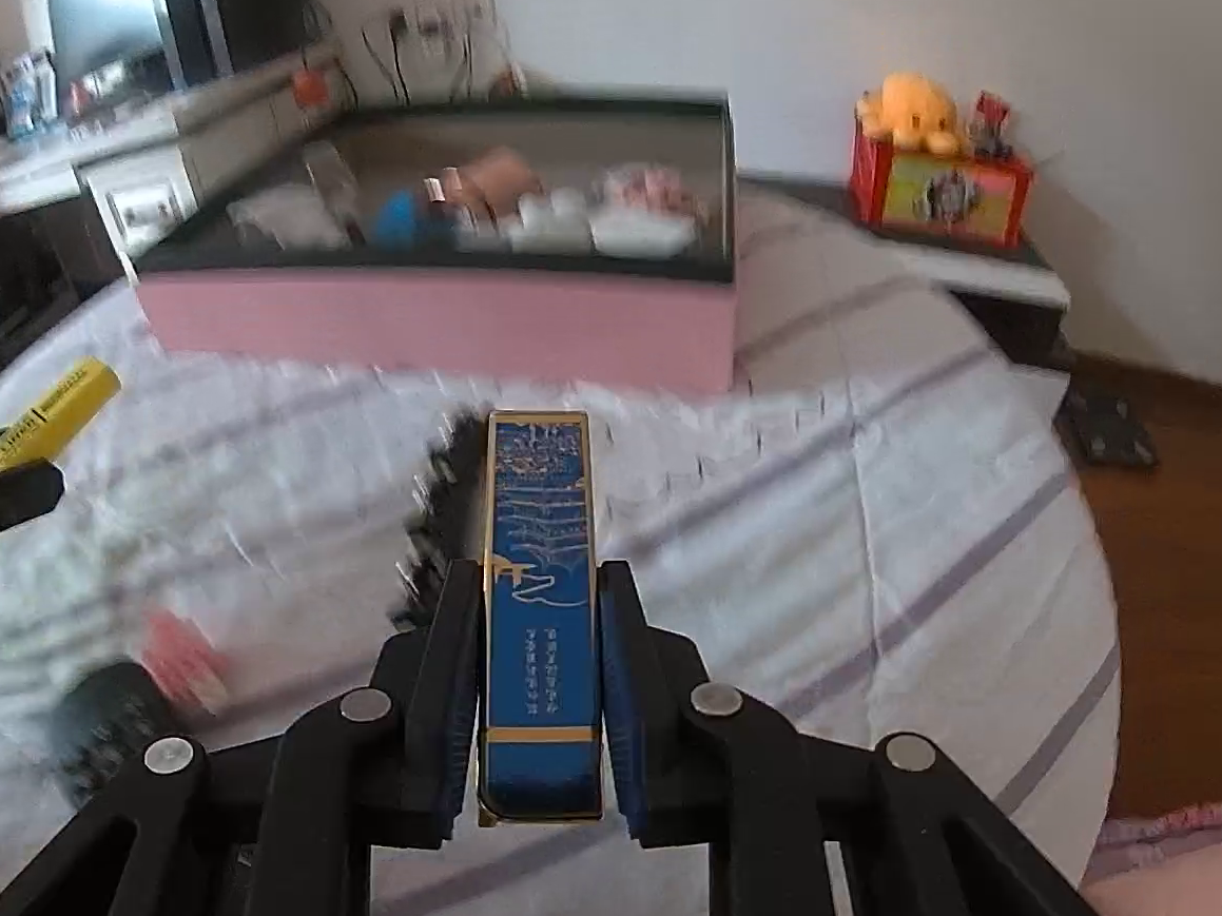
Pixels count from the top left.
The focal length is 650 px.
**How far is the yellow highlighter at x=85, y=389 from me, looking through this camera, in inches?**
That's 7.2 in.

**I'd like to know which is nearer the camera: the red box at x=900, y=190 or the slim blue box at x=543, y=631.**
The slim blue box, by the look of it.

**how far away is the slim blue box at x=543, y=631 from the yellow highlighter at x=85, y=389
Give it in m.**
roughly 0.180 m

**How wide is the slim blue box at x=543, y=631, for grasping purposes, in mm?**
Best guess: 17 mm.

